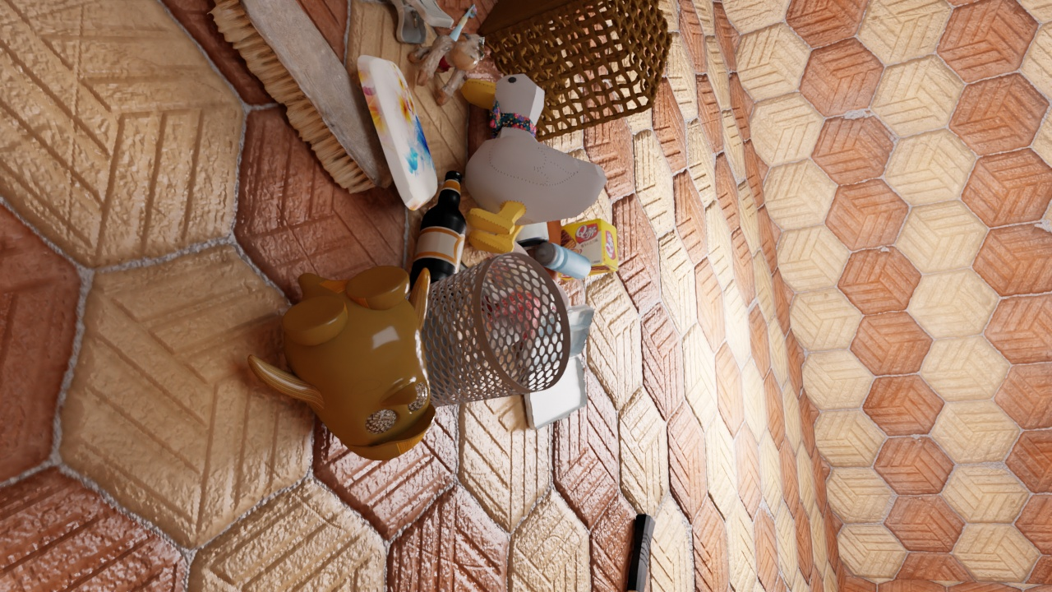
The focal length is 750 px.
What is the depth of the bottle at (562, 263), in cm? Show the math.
Edges: (534, 249), (590, 271)
Physical size ≈ 9.6 cm
Size in the image = sqrt((590 - 534)^2 + (271 - 249)^2) = 60 px
Distance from the camera = focal length * physical size / size in the image = 750 * 9.6 / 60 = 120.0 cm
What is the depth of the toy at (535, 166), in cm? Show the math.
Edges: (508, 75), (508, 251)
Physical size ≈ 25.4 cm
Size in the image = 251 - 75 = 176 px
Distance from the camera = focal length * physical size / size in the image = 750 * 25.4 / 176 = 108.2 cm
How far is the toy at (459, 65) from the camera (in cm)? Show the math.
Edges: (468, 33), (420, 86)
Physical size ≈ 9.8 cm
Size in the image = sqrt((468 - 420)^2 + (86 - 33)^2) = 72 px
Distance from the camera = focal length * physical size / size in the image = 750 * 9.8 / 72 = 102.1 cm
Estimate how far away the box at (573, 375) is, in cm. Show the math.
Edges: (591, 307), (532, 428)
Physical size ≈ 22.0 cm
Size in the image = sqrt((591 - 532)^2 + (428 - 307)^2) = 135 px
Distance from the camera = focal length * physical size / size in the image = 750 * 22.0 / 135 = 122.2 cm
